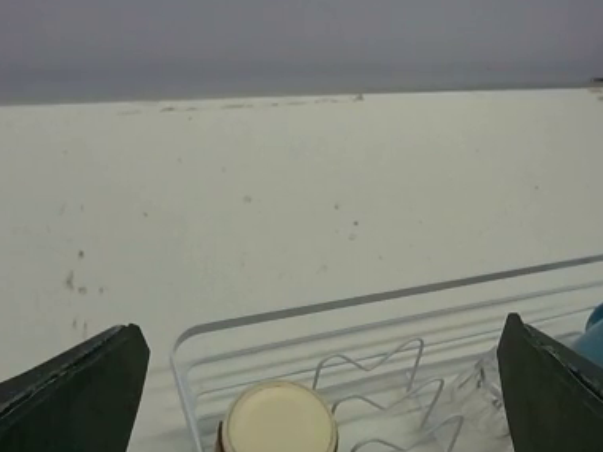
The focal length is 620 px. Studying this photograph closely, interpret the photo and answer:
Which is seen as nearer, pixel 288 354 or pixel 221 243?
pixel 288 354

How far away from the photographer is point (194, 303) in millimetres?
520

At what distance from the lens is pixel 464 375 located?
51.6 cm

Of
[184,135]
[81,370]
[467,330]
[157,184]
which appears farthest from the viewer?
[184,135]

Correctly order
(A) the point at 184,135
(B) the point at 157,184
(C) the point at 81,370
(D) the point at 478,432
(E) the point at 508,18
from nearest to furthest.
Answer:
(C) the point at 81,370 → (D) the point at 478,432 → (B) the point at 157,184 → (A) the point at 184,135 → (E) the point at 508,18

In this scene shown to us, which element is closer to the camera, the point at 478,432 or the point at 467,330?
the point at 478,432

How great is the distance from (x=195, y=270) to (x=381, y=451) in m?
0.219

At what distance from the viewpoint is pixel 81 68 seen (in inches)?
26.94

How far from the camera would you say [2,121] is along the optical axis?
631 millimetres

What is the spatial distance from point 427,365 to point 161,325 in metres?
0.223

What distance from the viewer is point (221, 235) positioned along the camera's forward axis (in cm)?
57.7

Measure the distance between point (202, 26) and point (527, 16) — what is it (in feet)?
1.435

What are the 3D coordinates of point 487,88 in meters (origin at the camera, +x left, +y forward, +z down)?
(-0.275, 0.906, -0.203)

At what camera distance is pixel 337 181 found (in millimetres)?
660

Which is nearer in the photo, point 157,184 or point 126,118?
point 157,184

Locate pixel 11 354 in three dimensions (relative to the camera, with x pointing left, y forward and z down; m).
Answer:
(0.210, 0.460, 0.094)

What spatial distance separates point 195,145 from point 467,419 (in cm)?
38.4

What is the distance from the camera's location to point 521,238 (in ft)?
2.135

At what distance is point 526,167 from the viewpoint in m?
0.745

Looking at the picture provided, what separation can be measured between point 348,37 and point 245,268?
0.355 m

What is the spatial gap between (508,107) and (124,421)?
2.595 feet

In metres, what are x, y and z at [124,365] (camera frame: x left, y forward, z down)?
(0.040, 0.142, 0.032)

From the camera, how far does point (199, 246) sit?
56.3cm
